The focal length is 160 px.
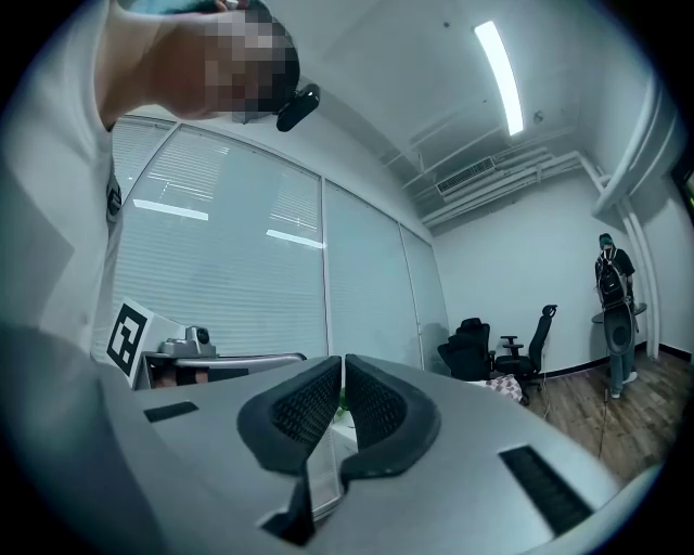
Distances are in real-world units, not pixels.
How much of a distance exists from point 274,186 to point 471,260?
2936 millimetres

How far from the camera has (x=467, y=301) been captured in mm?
2309

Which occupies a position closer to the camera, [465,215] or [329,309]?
[329,309]

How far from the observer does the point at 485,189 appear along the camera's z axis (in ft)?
6.062

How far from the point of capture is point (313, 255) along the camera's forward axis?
3.308 ft

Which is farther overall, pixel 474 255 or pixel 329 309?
pixel 474 255

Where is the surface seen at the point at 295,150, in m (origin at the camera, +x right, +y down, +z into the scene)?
(-0.435, -1.041, 1.153)

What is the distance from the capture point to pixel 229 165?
0.766 m

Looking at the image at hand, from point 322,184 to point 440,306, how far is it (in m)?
2.308

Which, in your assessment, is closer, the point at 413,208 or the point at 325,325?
the point at 325,325

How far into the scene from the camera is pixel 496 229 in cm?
209.0

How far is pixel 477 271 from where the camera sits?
2260mm

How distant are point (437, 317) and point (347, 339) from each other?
1.693m

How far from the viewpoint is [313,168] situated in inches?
48.26

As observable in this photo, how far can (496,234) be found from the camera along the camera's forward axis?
2.085 metres

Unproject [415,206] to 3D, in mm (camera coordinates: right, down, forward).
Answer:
(1257, -1232, 2751)

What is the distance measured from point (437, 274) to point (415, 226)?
898 millimetres
